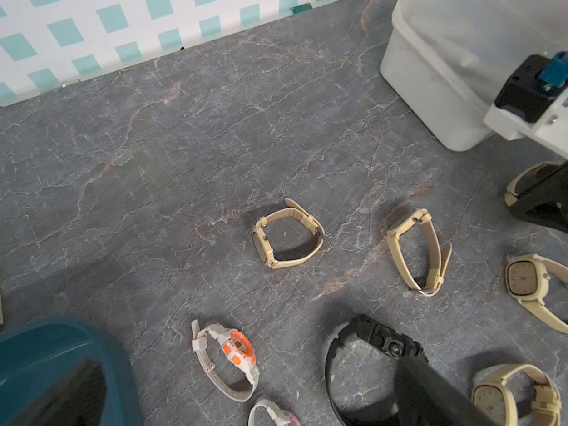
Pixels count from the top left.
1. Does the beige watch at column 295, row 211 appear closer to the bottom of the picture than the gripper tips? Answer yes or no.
No
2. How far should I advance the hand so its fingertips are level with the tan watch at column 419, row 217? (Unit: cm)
Around 17.9 cm
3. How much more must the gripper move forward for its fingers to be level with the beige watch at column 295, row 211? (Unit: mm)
Around 205 mm
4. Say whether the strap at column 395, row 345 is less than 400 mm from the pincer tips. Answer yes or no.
Yes
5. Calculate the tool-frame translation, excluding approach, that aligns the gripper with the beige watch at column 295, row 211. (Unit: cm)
5.1 cm to the right / 5.3 cm down
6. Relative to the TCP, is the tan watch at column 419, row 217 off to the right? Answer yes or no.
Yes
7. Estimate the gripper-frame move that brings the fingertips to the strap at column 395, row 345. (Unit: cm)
11.0 cm to the right / 9.6 cm down / 9.2 cm forward
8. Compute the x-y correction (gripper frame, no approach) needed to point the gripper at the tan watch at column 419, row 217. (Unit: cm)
15.9 cm to the right / 4.5 cm down
